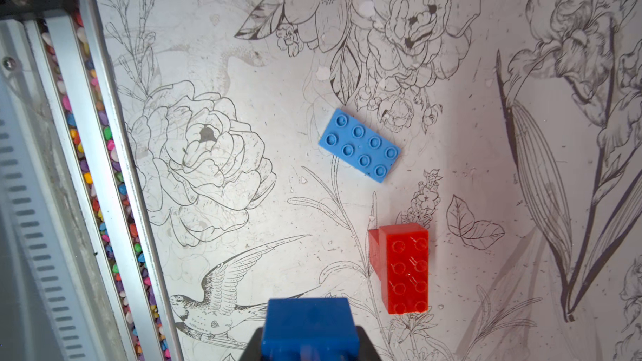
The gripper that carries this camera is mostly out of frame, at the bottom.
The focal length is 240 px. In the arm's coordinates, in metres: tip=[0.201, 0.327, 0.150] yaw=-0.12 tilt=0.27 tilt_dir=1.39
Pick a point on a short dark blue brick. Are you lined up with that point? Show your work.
Short dark blue brick: at (307, 329)
Going straight down, the gripper lands at: (310, 341)
Error right in the image: about -0.001 m
Error up in the image: about 0.014 m
Image right, in the arm's axes = (cos(yaw), sin(yaw)) = (cos(-0.12), sin(-0.12)) = (0.993, -0.120)
Image up, in the arm's axes = (-sin(yaw), cos(yaw)) = (0.120, 0.993)
Move = error right * image right + error up * image up = -0.001 * (0.993, -0.120) + 0.014 * (0.120, 0.993) = (0.001, 0.014) m
New position = tip + move = (0.201, 0.327) + (0.001, 0.014) = (0.202, 0.341) m
Distance to move = sqrt(0.001^2 + 0.014^2) = 0.014 m
Lined up (within 0.02 m)? 0.014 < 0.02, so yes
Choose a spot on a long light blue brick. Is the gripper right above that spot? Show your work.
Long light blue brick: at (359, 145)
Going straight down, the gripper lands at: (310, 341)
Error right in the image: about 0.043 m
Error up in the image: about 0.077 m
Image right, in the arm's axes = (cos(yaw), sin(yaw)) = (cos(-0.12), sin(-0.12)) = (0.993, -0.120)
Image up, in the arm's axes = (-sin(yaw), cos(yaw)) = (0.120, 0.993)
Move = error right * image right + error up * image up = 0.043 * (0.993, -0.120) + 0.077 * (0.120, 0.993) = (0.052, 0.071) m
New position = tip + move = (0.201, 0.327) + (0.052, 0.071) = (0.253, 0.398) m
Distance to move = sqrt(0.052^2 + 0.071^2) = 0.088 m
Lined up (within 0.02 m)? 0.088 >= 0.02, so no
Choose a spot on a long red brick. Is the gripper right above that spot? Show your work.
Long red brick: at (406, 270)
Going straight down, the gripper lands at: (310, 341)
Error right in the image: about 0.074 m
Error up in the image: about -0.009 m (measured parallel to the ground, though from here the point appears above the landing spot)
Image right, in the arm's axes = (cos(yaw), sin(yaw)) = (cos(-0.12), sin(-0.12)) = (0.993, -0.120)
Image up, in the arm's axes = (-sin(yaw), cos(yaw)) = (0.120, 0.993)
Move = error right * image right + error up * image up = 0.074 * (0.993, -0.120) + (-0.009) * (0.120, 0.993) = (0.072, -0.018) m
New position = tip + move = (0.201, 0.327) + (0.072, -0.018) = (0.273, 0.309) m
Distance to move = sqrt(0.072^2 + (-0.018)^2) = 0.074 m
Lined up (within 0.02 m)? 0.074 >= 0.02, so no
